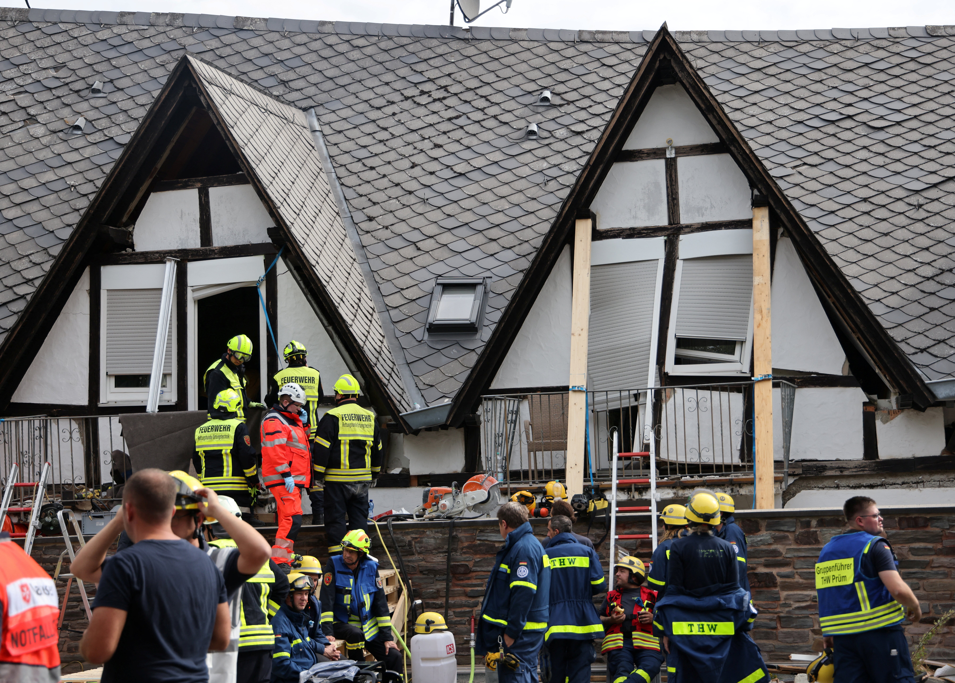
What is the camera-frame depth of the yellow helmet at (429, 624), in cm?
1781.2
